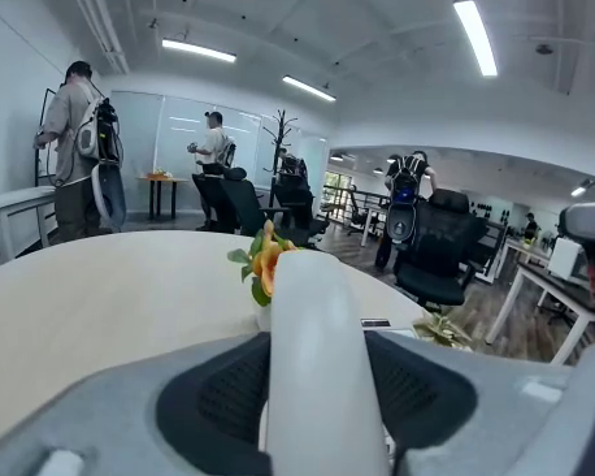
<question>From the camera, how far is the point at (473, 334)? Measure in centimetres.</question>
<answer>~129.1 cm</answer>
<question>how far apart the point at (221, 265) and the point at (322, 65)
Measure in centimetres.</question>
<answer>~482.2 cm</answer>
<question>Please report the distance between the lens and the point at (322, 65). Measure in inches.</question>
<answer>~134.0 in</answer>
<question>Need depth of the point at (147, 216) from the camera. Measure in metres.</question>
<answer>~3.308 m</answer>
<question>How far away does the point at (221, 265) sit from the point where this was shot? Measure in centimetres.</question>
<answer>~48.0 cm</answer>
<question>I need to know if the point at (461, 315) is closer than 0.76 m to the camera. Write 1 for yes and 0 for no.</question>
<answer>0</answer>
